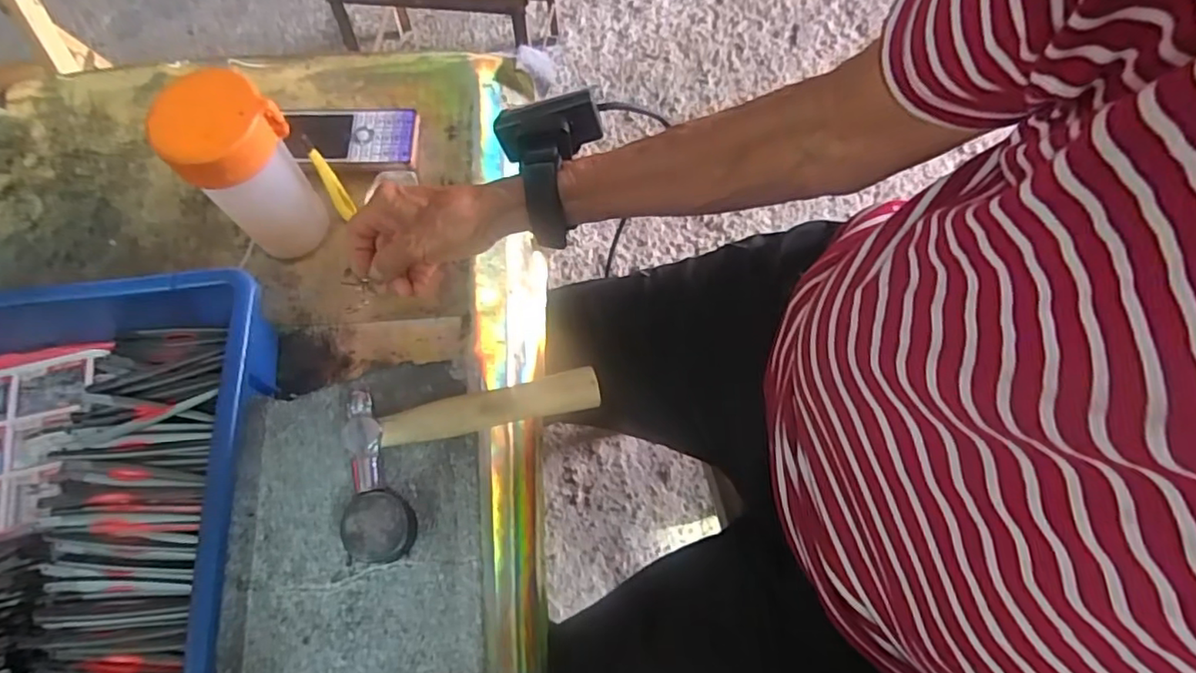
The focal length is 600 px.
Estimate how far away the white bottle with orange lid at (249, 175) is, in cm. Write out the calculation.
Edge pixels: (167, 84), (328, 232)
Actual size ≈ 15.1 cm
Size in the image = √((328 - 167)² + (232 - 84)²) = 219 px
Distance = focal length · actual size / size in the image = 600 · 15.1 / 219 = 41.4 cm
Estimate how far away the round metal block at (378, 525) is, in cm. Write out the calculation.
Edge pixels: (339, 526), (417, 525)
Actual size ≈ 4.4 cm
Size in the image = √((417 - 339)² + (526 - 525)²) = 78 px
Distance = focal length · actual size / size in the image = 600 · 4.4 / 78 = 33.8 cm
